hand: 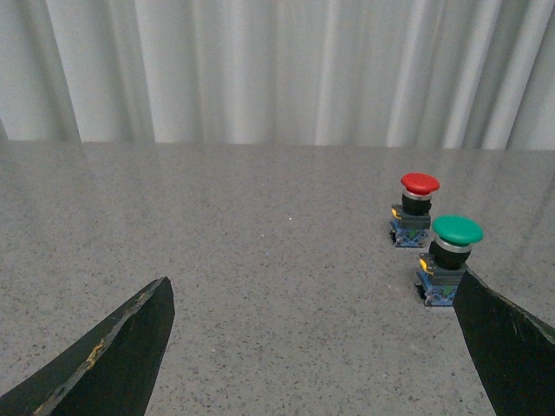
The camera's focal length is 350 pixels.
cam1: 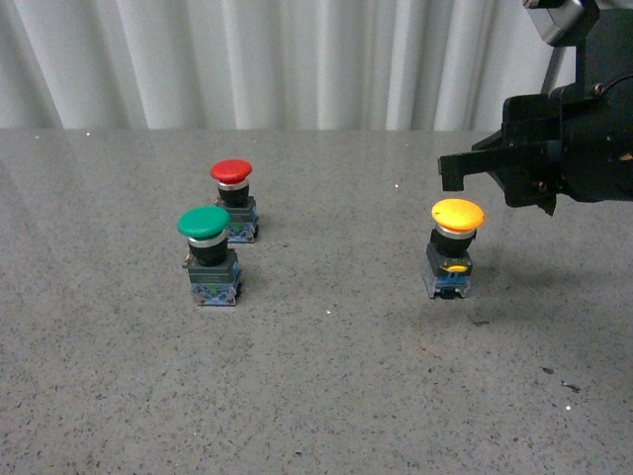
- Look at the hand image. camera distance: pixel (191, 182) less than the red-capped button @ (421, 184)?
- no
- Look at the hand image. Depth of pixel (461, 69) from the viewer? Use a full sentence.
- The camera is separated from pixel (461, 69) by 62.3cm.
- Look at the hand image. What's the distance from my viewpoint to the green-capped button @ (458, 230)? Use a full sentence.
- From the lens, the green-capped button @ (458, 230) is about 27.2cm away.
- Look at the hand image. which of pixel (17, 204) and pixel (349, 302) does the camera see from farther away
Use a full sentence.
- Measured from the camera, the farther of pixel (17, 204) and pixel (349, 302) is pixel (17, 204).
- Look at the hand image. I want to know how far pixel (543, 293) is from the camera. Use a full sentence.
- Relative to the camera, pixel (543, 293) sits at a depth of 32.0cm.
